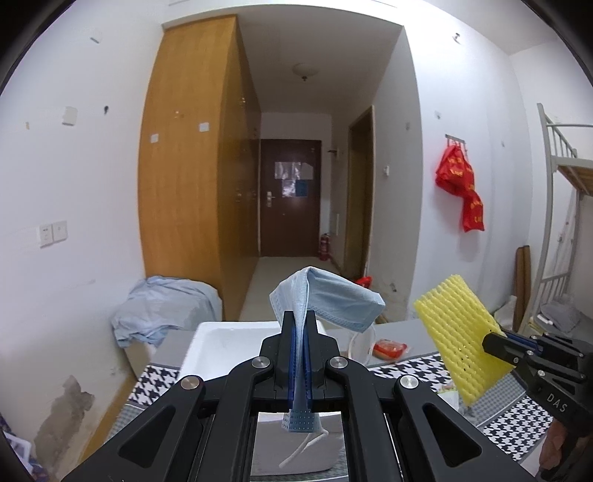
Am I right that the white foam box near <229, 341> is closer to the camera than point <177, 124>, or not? Yes.
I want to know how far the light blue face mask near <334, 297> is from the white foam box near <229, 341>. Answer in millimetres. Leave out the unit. 220
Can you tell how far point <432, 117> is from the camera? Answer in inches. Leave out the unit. 43.9
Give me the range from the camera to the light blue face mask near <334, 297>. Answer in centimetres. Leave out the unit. 15.0
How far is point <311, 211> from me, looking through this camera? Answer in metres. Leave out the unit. 3.868
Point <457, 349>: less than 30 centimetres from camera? Yes.
